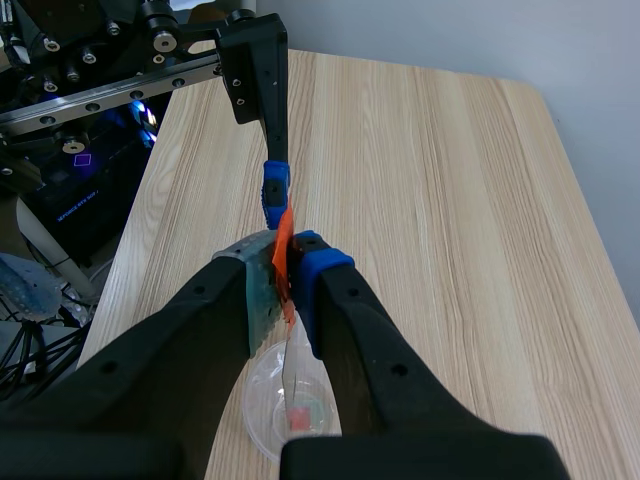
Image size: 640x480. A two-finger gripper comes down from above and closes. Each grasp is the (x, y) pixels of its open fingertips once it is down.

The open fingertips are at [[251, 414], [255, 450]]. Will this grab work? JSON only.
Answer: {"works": false, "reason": "too_narrow"}

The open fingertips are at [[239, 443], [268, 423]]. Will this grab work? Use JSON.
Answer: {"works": true}

